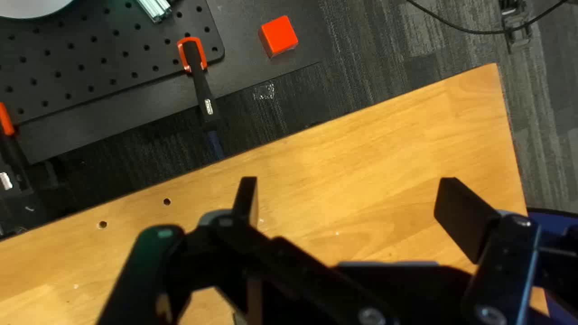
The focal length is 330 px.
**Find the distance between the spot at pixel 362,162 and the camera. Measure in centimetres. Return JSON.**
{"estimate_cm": 49.9}

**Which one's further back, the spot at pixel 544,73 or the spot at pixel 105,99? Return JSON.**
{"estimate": "spot at pixel 544,73"}

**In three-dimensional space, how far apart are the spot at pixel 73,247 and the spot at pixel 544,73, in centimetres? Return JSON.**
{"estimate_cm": 194.7}

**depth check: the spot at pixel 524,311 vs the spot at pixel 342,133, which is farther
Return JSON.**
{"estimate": "spot at pixel 342,133"}

